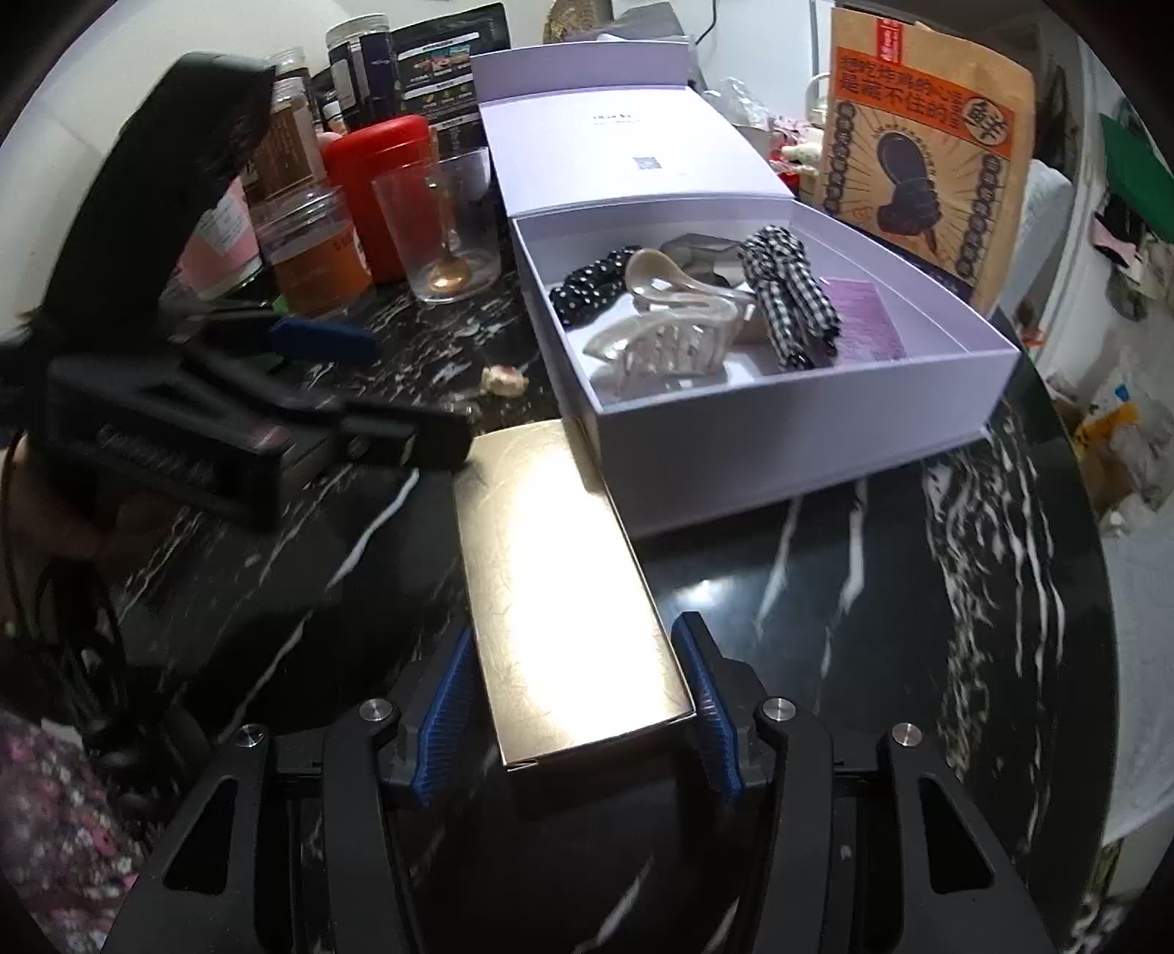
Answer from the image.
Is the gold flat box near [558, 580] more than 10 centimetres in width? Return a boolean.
False

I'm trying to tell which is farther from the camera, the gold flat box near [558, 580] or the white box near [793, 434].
I'd go with the white box.

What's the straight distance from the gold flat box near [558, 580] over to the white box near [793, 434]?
Roughly 0.091 metres in a straight line.

